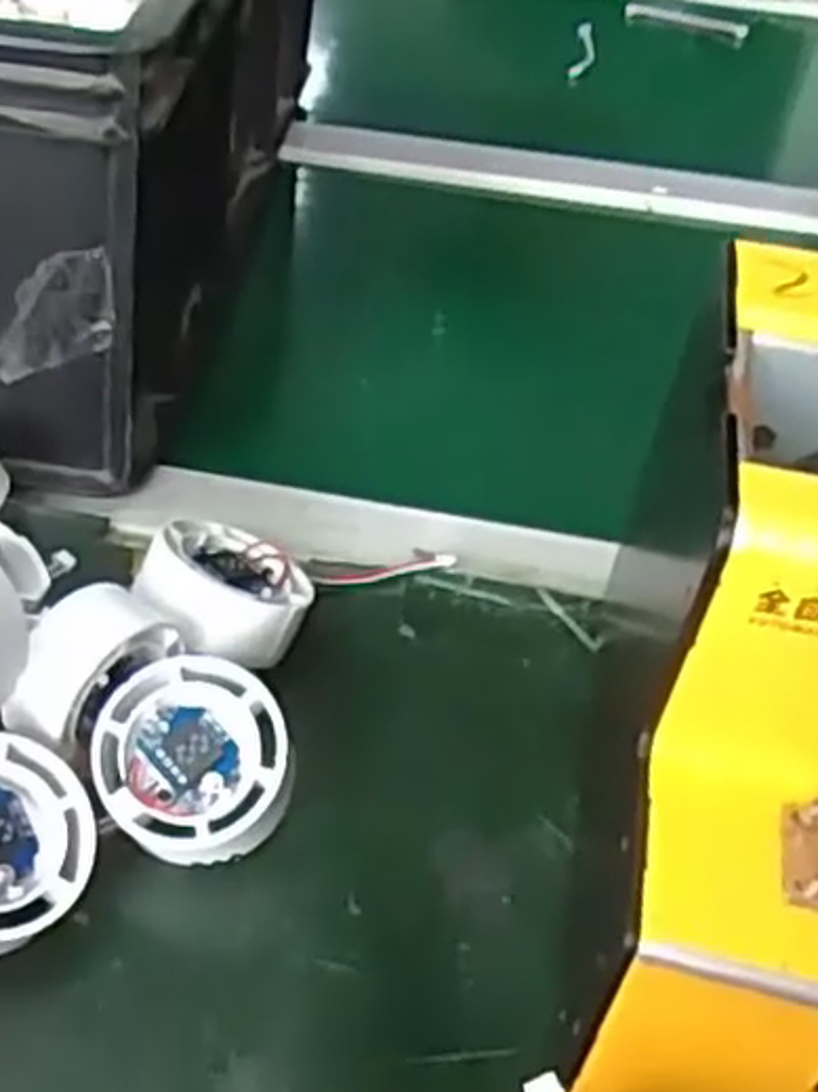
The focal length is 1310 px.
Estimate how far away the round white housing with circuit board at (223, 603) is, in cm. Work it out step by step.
Opposite edges: (144, 554), (298, 631)
True size: about 5.6 cm
Size in pixels = sqrt((298 - 144)^2 + (631 - 554)^2) = 172 px
Distance from the camera = focal length * true size / size in pixels = 1310 * 5.6 / 172 = 42.7 cm
